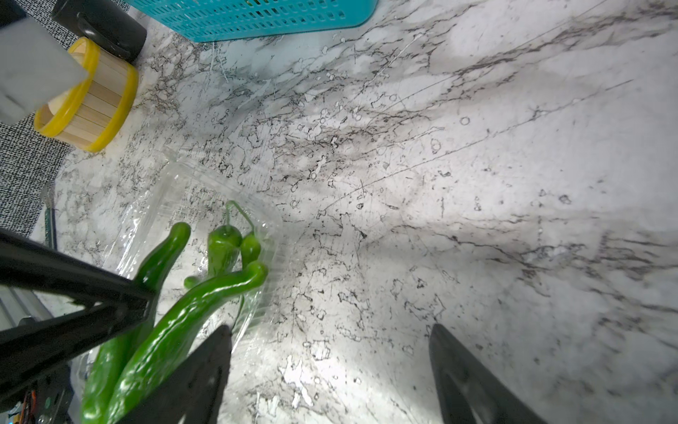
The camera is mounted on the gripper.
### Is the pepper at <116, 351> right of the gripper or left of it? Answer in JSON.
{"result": "left"}

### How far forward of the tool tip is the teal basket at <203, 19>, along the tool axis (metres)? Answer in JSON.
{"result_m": 0.271}

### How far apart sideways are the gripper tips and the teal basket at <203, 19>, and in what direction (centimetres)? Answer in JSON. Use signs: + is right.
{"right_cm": -14.9}

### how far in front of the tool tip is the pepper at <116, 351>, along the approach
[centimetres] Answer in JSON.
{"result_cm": 1.0}

